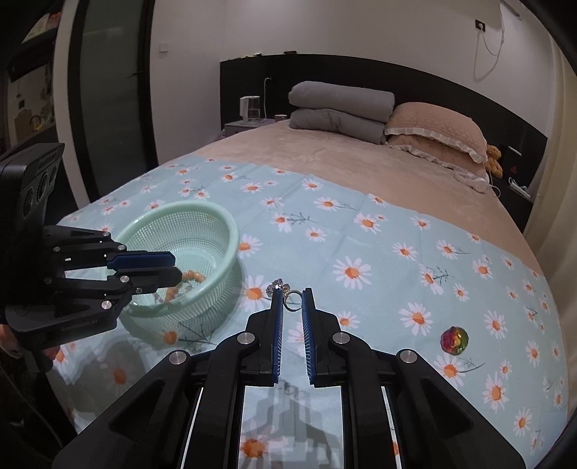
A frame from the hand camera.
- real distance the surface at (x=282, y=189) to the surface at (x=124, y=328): 44.9 cm.
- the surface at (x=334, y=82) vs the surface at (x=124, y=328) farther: The surface at (x=334, y=82).
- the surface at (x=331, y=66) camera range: 127.0 cm.
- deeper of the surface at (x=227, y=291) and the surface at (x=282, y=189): The surface at (x=282, y=189).
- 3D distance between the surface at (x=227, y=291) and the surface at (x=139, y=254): 16.4 cm.
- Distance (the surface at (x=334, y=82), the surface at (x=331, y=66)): 13.7 cm.
